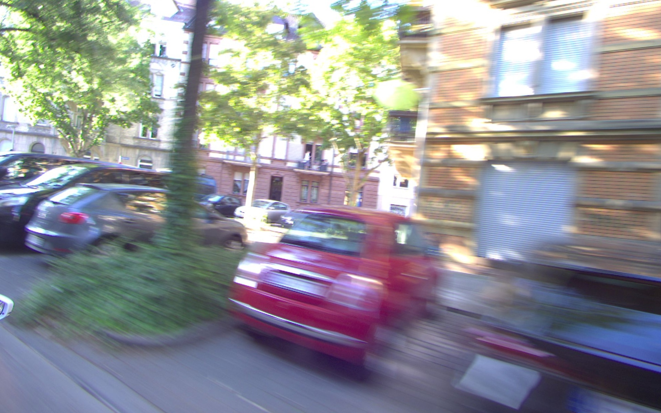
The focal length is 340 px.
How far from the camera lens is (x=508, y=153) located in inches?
341

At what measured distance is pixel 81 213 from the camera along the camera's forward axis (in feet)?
16.6

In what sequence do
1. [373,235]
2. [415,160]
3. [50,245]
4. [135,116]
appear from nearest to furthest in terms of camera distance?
[373,235], [50,245], [415,160], [135,116]

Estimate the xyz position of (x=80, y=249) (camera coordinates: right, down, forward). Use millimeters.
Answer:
(-3725, 478, 5022)

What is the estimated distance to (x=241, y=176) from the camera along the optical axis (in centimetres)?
3208

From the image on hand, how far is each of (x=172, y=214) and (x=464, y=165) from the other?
754 centimetres

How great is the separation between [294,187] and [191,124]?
27982mm

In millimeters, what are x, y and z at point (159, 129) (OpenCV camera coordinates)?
(-15847, -7583, 31140)

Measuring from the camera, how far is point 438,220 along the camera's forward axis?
31.2 ft

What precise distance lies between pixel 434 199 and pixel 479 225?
4.46 ft

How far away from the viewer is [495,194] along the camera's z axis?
9007 mm

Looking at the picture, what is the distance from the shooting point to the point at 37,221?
5.48 meters

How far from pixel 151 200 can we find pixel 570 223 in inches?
358

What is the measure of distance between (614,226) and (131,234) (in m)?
9.49

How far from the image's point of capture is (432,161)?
31.5ft

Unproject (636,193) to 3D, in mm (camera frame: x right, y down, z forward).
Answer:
(6672, -465, 7443)

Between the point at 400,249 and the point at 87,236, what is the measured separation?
465 cm

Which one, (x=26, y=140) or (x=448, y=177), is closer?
(x=448, y=177)

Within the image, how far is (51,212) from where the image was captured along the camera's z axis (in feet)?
16.7

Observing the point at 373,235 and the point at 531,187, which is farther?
the point at 531,187

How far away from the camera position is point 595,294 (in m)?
1.66

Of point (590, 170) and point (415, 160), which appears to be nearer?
point (590, 170)

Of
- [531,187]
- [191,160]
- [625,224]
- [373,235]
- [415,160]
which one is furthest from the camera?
[415,160]
